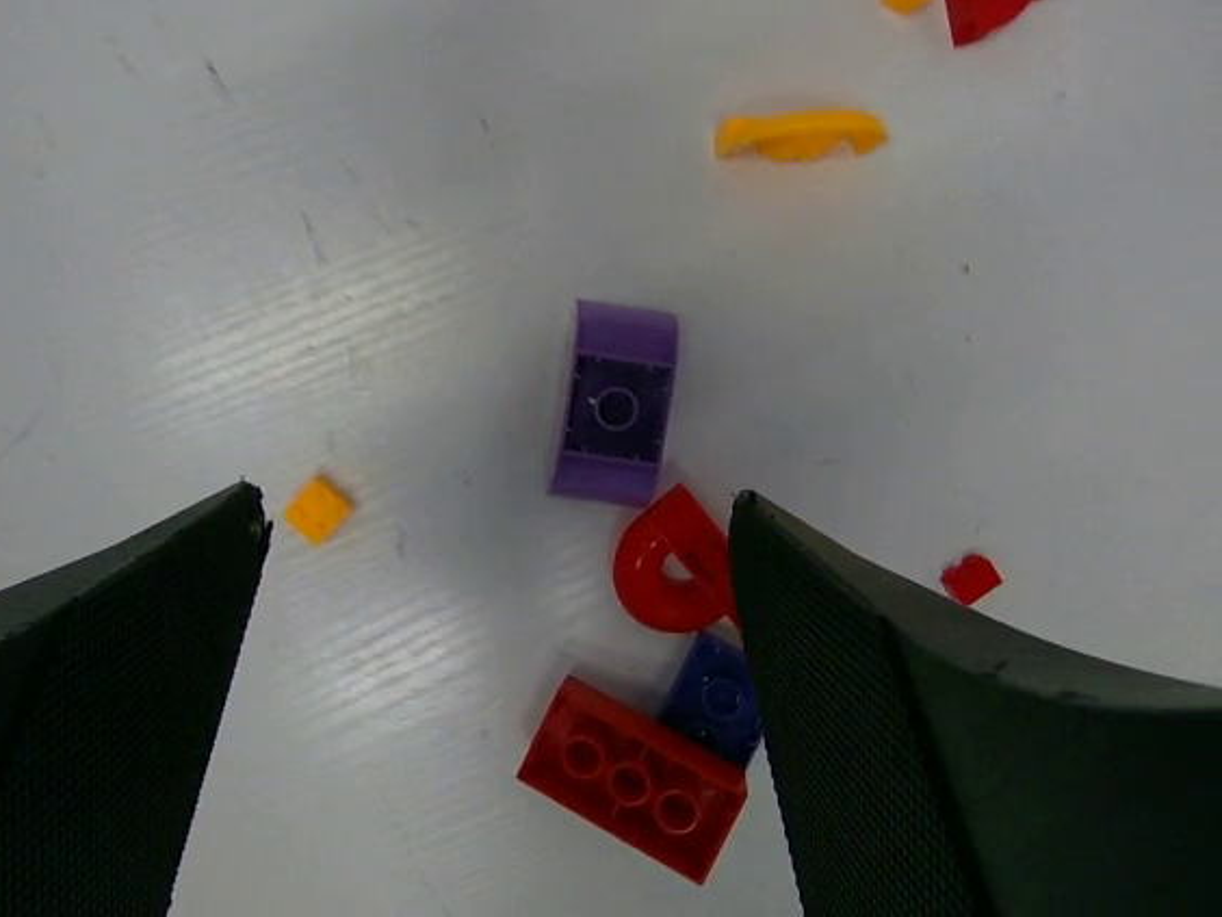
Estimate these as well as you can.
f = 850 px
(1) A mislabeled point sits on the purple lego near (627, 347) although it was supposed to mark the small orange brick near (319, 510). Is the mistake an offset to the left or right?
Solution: right
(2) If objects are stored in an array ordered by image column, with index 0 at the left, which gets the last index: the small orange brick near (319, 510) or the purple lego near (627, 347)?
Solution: the purple lego
